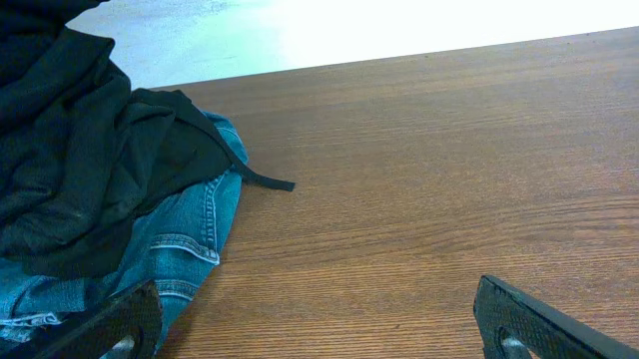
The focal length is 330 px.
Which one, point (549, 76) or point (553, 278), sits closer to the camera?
point (553, 278)

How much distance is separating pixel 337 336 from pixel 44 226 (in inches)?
7.84

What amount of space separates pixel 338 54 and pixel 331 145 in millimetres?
256

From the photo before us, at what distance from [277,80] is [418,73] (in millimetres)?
237

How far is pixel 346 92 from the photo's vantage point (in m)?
0.497

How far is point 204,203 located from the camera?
0.303 metres

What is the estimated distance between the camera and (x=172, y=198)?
0.930 ft

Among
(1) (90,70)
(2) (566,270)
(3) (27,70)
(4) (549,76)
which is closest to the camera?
(3) (27,70)

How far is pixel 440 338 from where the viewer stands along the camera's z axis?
21.9 centimetres

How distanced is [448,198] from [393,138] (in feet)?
0.375

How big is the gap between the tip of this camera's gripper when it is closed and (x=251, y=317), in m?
0.175

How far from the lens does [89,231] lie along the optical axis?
20.7 cm

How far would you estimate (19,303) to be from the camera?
0.200 m

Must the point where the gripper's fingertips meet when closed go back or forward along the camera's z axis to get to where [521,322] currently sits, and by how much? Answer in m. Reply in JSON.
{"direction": "back", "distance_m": 0.021}

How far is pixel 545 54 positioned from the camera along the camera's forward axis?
516 millimetres

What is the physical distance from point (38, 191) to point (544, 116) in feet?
1.611

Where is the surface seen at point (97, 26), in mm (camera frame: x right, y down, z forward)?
(-377, -260, 541)

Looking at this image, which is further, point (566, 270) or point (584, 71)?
point (584, 71)

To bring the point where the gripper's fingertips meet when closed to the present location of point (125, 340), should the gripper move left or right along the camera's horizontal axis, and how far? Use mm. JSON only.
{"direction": "left", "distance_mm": 48}

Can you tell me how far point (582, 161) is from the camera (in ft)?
1.080

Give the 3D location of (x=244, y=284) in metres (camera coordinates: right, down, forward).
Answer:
(-0.064, 0.087, 0.268)

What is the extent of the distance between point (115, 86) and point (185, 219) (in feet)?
0.383

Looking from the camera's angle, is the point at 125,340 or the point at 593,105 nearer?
the point at 125,340

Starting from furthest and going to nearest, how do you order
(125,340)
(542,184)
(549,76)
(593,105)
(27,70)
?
(549,76)
(593,105)
(542,184)
(27,70)
(125,340)

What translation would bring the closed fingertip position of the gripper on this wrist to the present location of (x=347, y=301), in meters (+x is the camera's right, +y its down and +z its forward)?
(0.022, 0.059, 0.152)

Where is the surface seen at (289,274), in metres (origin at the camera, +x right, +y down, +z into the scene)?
(-0.027, 0.079, 0.271)

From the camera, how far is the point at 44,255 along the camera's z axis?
0.659 ft
